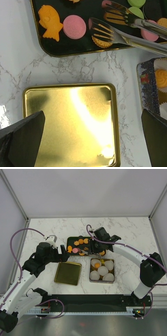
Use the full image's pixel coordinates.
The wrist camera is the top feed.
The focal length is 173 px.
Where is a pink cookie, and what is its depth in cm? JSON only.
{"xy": [74, 26], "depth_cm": 32.1}
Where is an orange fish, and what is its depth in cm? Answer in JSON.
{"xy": [49, 22], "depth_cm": 29.9}
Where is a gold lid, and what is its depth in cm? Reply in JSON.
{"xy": [69, 132], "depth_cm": 32.1}
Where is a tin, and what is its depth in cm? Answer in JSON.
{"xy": [143, 95], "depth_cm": 36.6}
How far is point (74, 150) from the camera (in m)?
0.323
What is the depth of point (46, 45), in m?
0.310
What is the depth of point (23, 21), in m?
0.302
